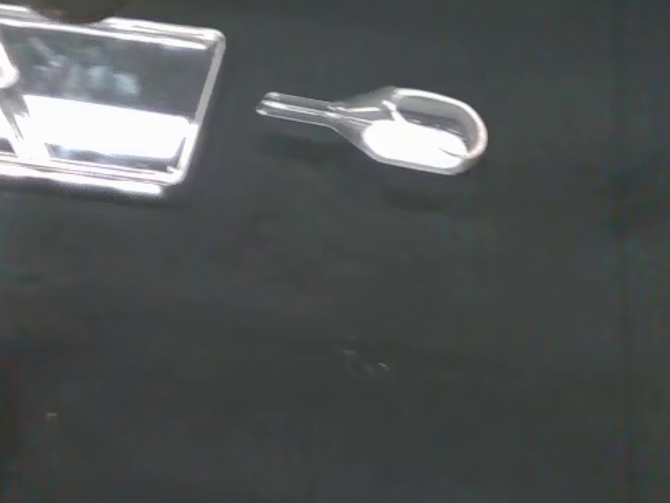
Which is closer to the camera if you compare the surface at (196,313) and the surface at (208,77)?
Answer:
the surface at (196,313)
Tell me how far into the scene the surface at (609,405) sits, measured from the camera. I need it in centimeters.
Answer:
33.4 centimeters
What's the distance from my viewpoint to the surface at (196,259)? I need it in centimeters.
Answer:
36.4 centimeters
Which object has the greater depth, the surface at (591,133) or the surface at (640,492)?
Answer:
the surface at (591,133)
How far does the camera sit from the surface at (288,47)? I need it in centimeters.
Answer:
42.9 centimeters
